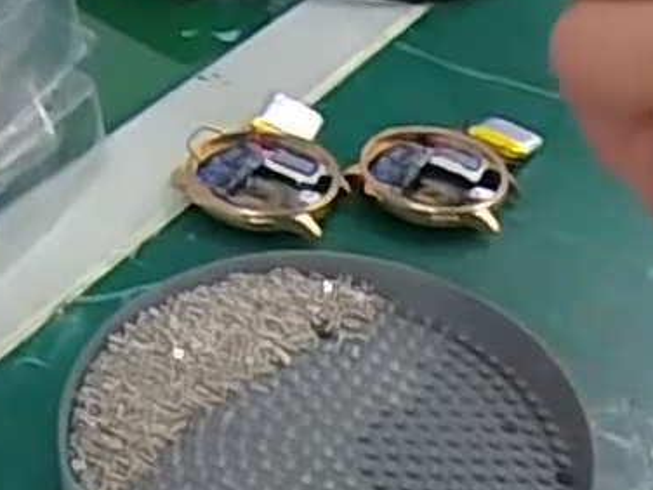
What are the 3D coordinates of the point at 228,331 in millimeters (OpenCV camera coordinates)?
(-24, 21, 274)

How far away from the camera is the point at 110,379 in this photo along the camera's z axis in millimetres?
254

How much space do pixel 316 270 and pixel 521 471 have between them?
7.6 cm

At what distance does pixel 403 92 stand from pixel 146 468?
0.20m

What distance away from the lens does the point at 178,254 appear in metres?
0.32

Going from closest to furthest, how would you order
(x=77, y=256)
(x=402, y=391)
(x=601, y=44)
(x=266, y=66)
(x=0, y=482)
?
(x=601, y=44)
(x=0, y=482)
(x=402, y=391)
(x=77, y=256)
(x=266, y=66)

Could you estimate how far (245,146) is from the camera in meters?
0.35

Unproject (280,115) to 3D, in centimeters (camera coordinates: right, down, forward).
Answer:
(-1.5, -4.1, 36.7)

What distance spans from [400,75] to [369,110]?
28mm

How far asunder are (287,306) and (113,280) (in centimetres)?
5.2

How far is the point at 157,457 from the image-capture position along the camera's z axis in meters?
0.24

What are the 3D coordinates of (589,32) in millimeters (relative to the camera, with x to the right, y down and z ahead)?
(38, -31, 169)

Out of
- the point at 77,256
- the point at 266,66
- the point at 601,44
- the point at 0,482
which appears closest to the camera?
the point at 601,44

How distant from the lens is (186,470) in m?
0.24

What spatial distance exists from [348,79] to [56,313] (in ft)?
0.52

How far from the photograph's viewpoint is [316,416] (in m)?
0.26

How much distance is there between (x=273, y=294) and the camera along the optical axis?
284mm

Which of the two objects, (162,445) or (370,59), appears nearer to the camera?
(162,445)

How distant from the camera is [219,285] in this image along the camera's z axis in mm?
283

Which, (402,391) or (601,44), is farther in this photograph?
(402,391)

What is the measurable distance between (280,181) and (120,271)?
6.0 cm

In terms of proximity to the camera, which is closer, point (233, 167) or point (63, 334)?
point (63, 334)

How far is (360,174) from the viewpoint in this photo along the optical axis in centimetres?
34.4
